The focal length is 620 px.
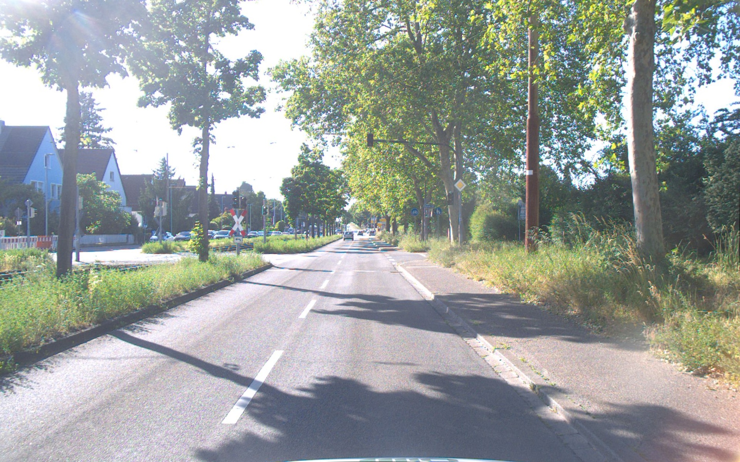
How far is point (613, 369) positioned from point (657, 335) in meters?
1.12

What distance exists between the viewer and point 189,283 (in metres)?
14.5

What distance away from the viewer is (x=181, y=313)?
37.5ft

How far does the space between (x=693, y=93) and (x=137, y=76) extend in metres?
12.7

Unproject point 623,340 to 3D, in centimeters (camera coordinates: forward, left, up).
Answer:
(791, -315, -138)

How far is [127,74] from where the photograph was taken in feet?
39.7

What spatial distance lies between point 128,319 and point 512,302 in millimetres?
7057

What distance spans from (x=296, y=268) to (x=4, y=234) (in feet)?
92.4

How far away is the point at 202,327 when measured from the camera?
964 cm

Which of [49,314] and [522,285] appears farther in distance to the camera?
[522,285]

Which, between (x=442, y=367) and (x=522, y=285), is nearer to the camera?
(x=442, y=367)

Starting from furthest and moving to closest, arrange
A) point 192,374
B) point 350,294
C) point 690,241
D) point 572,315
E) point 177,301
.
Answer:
point 690,241
point 350,294
point 177,301
point 572,315
point 192,374

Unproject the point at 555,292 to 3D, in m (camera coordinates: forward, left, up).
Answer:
(11.66, -3.36, -1.16)

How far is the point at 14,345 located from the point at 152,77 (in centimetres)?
756

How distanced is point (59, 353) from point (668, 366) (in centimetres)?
708

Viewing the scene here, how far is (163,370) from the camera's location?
677 centimetres

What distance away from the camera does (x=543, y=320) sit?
978cm

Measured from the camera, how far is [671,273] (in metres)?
8.62

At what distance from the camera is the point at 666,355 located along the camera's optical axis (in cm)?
693

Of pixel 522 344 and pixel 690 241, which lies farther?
pixel 690 241

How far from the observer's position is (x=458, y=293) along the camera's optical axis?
14.3 m

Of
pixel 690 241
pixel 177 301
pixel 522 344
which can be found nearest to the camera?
pixel 522 344

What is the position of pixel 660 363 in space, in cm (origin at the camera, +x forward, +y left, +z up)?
(665, -304, -138)
